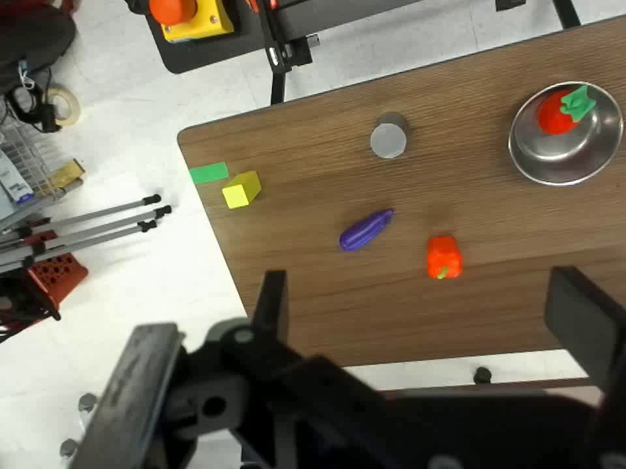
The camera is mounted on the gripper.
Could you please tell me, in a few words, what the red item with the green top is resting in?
In the metal bowl.
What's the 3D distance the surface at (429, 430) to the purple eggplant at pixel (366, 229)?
58.7 cm.
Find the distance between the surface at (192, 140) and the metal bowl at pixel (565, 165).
49.8 cm.
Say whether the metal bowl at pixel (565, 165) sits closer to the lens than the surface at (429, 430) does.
No.
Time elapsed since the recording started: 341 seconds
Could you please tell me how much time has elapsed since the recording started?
341 seconds have elapsed since the recording started.
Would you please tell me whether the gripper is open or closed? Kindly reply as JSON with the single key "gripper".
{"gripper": "open"}
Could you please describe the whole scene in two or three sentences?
A dark robot gripper is seen from above, over a brown wooden tabletop holding several small, colourful objects and a shiny round container. The table stands on a pale floor, with tripod-like poles and assorted equipment to the left. A dark surface at the top holds a yellow item with an orange-red button.
